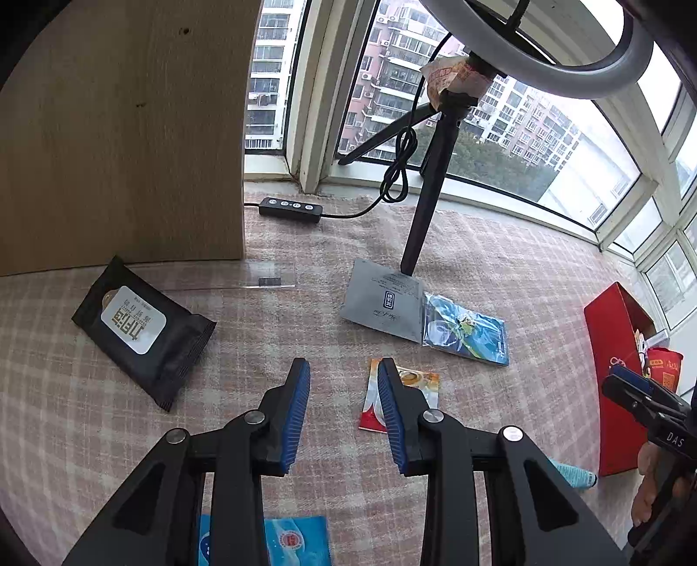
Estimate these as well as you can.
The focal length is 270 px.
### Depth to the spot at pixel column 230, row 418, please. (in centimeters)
16.4

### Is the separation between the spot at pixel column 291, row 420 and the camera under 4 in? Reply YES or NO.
YES

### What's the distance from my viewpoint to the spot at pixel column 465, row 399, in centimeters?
21.1

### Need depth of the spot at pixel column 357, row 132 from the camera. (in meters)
0.313

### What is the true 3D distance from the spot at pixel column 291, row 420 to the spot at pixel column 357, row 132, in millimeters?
352

